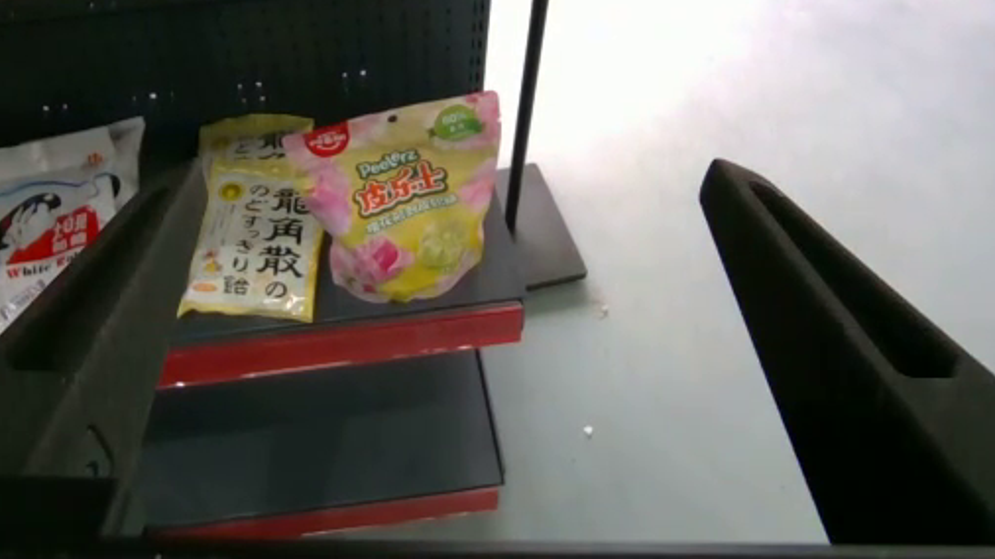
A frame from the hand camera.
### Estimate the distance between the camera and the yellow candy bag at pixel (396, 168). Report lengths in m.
Roughly 0.532 m from the viewpoint.

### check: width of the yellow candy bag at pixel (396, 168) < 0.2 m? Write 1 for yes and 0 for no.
1

